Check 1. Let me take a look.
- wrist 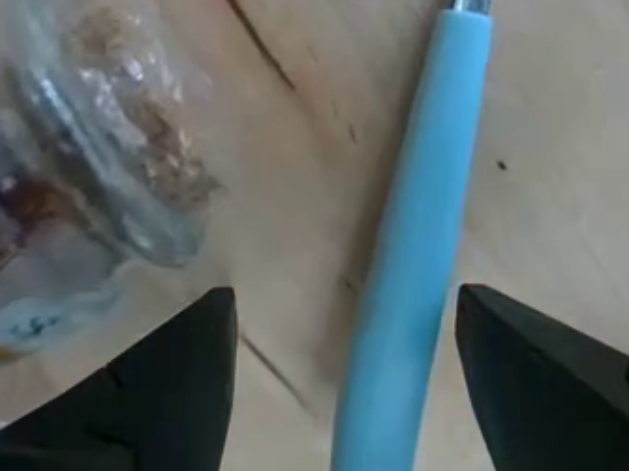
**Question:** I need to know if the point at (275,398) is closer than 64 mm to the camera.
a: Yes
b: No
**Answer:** b

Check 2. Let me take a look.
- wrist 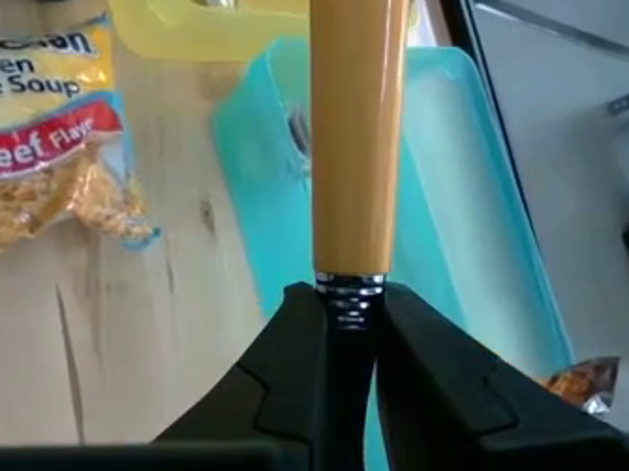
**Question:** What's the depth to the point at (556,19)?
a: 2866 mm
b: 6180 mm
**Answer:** a

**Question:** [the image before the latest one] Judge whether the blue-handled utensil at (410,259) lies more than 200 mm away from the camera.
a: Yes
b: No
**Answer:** b

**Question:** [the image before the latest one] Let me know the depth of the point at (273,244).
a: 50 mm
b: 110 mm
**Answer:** b

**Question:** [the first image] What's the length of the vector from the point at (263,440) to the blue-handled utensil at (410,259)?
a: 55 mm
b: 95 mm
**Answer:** a

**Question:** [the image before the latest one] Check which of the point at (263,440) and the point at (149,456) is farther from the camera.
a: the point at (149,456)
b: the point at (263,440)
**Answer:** b

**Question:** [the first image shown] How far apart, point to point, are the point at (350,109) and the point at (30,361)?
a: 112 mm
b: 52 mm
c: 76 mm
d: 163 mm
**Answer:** c

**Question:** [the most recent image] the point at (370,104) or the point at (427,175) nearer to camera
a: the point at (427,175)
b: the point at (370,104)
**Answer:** b

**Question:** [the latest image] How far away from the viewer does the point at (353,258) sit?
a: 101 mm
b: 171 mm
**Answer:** a

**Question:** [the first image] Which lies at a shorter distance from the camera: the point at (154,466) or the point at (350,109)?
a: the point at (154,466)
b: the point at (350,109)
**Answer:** a

